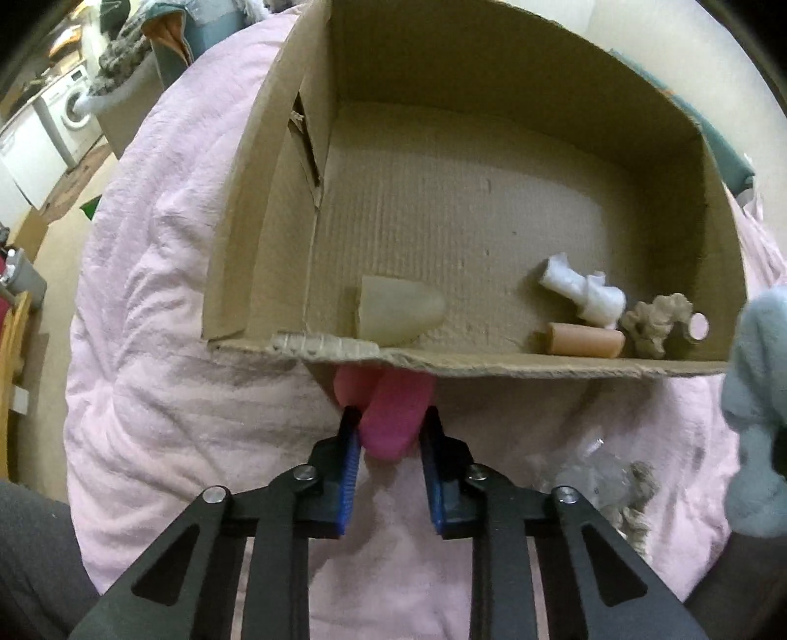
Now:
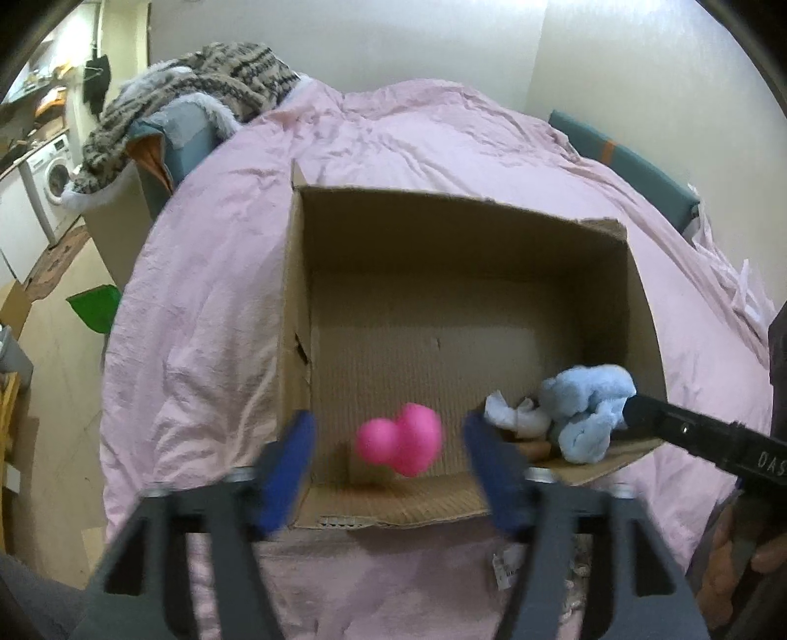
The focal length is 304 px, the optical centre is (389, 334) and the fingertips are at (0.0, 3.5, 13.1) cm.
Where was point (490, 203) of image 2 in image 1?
[564, 31]
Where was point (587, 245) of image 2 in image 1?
[664, 123]
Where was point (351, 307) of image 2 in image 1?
[384, 134]
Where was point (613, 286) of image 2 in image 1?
[688, 181]
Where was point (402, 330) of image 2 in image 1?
[445, 162]
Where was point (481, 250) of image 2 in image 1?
[549, 93]
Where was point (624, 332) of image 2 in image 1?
[701, 228]
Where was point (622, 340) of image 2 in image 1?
[698, 237]
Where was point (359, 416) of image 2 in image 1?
[379, 255]
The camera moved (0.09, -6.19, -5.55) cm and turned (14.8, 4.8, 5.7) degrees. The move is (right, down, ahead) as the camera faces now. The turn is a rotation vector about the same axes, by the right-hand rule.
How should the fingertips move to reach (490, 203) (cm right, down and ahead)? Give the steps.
Same point in image 1: (564, 31)
Lens distortion: too large to triangulate
Depth by eye ≈ 18.0 cm
Right of the camera ≈ 6.7 cm
Down from the camera ≈ -8.7 cm
From the fingertips = (right, down, depth) - fingertips = (6.7, -8.7, 18.0) - (0.0, 3.5, 13.1) = (6.7, -12.2, 4.9) cm
Between the fingers? no
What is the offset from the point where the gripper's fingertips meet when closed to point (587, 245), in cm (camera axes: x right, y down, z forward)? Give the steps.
Same point in image 1: (664, 123)
Lens distortion: too large to triangulate
Depth by eye ≈ 21.8 cm
Right of the camera ≈ 17.4 cm
Down from the camera ≈ -7.9 cm
From the fingertips = (right, down, depth) - fingertips = (17.4, -7.9, 21.8) - (0.0, 3.5, 13.1) = (17.4, -11.4, 8.7) cm
Between the fingers? no
